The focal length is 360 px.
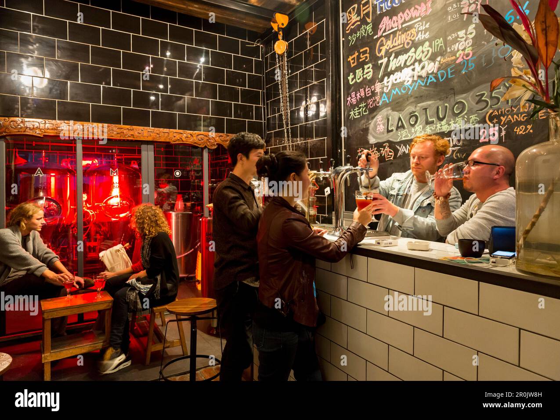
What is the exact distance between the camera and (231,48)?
4.56 m

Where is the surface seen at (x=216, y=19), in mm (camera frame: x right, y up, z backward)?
(-773, 2311, -4368)

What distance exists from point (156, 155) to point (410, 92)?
2949mm

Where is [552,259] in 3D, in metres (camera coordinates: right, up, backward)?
(0.76, -0.14, -1.01)

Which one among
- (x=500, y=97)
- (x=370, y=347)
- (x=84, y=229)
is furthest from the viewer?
(x=84, y=229)

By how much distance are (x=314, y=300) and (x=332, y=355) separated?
37 cm

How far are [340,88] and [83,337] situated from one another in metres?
3.26

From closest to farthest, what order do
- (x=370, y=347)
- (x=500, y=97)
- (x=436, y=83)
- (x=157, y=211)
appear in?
1. (x=370, y=347)
2. (x=500, y=97)
3. (x=436, y=83)
4. (x=157, y=211)

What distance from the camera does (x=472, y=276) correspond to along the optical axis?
45.7 inches

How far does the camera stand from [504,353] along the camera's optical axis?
1.08m

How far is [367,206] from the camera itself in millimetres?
1726

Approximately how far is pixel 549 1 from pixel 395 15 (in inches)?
80.8

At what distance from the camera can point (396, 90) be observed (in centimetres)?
282

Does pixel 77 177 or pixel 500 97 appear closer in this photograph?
pixel 500 97

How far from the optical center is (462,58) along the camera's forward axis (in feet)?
7.57

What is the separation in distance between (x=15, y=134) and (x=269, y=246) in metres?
3.34

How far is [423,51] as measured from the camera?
258cm

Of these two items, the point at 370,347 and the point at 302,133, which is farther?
the point at 302,133

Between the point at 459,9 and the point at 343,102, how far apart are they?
1248 mm

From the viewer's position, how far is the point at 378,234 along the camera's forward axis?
1969mm

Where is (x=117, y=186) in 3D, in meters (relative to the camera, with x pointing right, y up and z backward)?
(-1.91, 0.28, -4.22)

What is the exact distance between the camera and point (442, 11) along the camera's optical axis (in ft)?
7.96

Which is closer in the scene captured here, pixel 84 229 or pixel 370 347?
pixel 370 347
